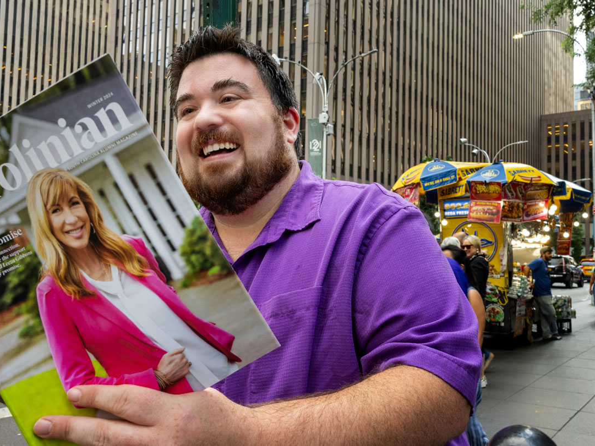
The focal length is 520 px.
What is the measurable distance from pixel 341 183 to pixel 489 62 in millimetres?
83098

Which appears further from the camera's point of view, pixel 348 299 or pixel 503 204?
pixel 503 204

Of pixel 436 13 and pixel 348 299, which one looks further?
pixel 436 13

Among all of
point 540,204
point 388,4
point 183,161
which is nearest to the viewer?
point 183,161

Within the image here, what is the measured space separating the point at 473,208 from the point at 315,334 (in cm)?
1016

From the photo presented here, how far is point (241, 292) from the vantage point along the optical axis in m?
0.82

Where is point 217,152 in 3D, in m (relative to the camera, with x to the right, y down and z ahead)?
(-0.19, -0.17, 1.23)

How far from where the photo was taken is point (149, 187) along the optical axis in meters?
0.84

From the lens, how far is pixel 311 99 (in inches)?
1651

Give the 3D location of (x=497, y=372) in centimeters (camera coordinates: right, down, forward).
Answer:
(302, 226, 764)

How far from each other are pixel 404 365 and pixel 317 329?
242 millimetres

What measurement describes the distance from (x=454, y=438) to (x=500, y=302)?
9.18m

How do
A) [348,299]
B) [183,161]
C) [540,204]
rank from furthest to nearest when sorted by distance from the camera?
[540,204]
[183,161]
[348,299]

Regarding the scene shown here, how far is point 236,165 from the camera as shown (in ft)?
4.05

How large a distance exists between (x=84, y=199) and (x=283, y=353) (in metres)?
0.52

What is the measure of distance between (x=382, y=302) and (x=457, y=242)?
5.93 m

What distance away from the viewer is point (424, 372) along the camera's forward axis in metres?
0.90

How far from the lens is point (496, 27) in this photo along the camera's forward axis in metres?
78.4

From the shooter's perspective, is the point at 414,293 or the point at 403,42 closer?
the point at 414,293

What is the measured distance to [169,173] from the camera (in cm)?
83

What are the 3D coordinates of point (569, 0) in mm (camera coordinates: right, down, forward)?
(6061, -4946, 11177)

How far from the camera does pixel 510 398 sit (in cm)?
618

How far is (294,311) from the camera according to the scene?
1098 mm
